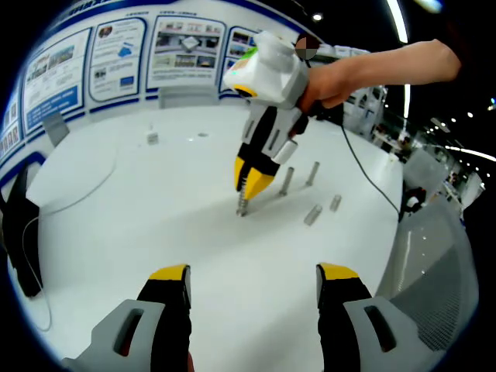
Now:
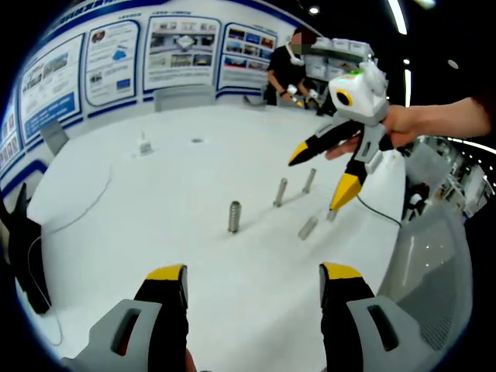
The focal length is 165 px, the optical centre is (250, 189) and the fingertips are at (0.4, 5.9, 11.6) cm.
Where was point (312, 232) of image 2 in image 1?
[317, 219]
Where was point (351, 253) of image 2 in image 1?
[354, 241]
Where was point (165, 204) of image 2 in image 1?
[171, 189]
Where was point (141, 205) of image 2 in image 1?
[147, 190]
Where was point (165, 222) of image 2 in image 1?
[170, 207]
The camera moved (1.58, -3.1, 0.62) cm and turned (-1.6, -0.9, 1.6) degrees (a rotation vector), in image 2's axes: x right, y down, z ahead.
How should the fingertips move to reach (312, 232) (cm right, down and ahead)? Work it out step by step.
In image 1: (317, 219)
Lens distortion: too large to triangulate
Depth ≈ 26.4 cm
Right of the camera ≈ 10.8 cm
Down from the camera ≈ 7.4 cm
Offset = (right, down, depth) - fingertips = (10.8, 7.4, 26.4) - (0.4, 5.9, 11.6) = (10.4, 1.5, 14.8) cm
Would the fingertips close on that exact spot? no
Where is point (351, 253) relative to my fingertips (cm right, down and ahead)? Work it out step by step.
In image 1: (354, 241)
Lens distortion: too large to triangulate
Depth ≈ 23.2 cm
Right of the camera ≈ 17.5 cm
Down from the camera ≈ 11.0 cm
Offset = (right, down, depth) - fingertips = (17.5, 11.0, 23.2) - (0.4, 5.9, 11.6) = (17.1, 5.1, 11.6) cm
Would the fingertips close on that exact spot? no
